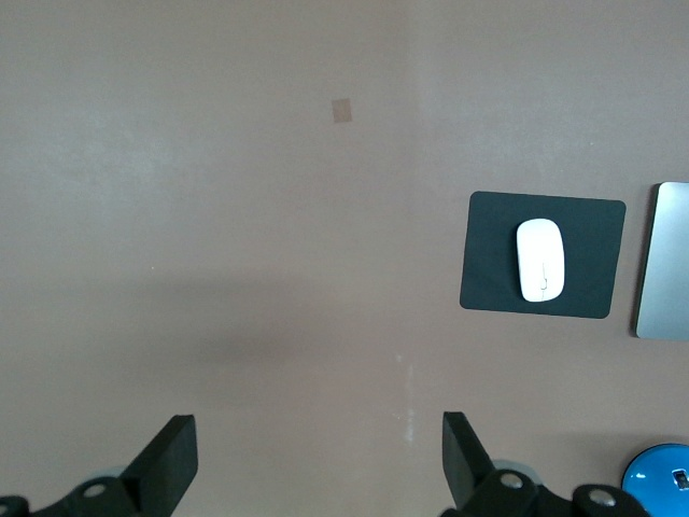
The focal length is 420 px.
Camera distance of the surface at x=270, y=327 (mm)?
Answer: roughly 601 mm
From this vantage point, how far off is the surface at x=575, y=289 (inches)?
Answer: roughly 22.5 in
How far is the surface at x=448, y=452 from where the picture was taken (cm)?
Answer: roughly 14.3 cm
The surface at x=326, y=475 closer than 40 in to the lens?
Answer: yes
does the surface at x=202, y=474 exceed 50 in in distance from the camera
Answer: no
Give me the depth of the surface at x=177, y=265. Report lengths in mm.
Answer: roughly 595 mm
